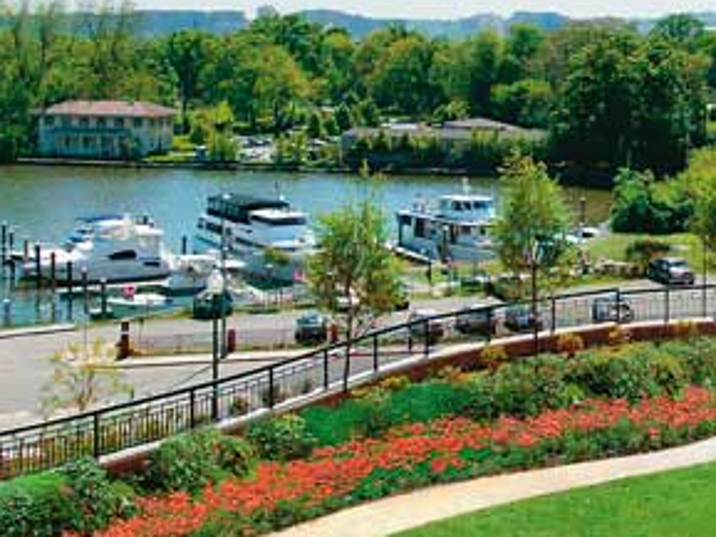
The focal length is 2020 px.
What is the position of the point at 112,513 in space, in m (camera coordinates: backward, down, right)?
(-27.86, 3.30, -3.24)

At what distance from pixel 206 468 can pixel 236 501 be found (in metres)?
1.29

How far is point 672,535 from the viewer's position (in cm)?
2614

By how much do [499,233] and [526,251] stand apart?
105cm

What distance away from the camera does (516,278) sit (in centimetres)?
5412

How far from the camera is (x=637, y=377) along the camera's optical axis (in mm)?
34254

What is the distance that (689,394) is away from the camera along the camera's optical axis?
112ft

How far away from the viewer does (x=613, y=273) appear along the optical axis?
227ft

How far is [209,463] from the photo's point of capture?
29775 millimetres

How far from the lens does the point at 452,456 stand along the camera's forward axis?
30649mm

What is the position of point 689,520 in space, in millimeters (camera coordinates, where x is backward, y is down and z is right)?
(-26803, 3395, 4434)

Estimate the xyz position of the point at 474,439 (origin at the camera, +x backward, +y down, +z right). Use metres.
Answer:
(-31.42, 2.65, 1.80)

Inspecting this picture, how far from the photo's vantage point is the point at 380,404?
32.8 meters

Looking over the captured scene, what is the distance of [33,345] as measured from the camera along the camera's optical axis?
53.9 meters

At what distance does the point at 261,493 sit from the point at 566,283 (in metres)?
37.7
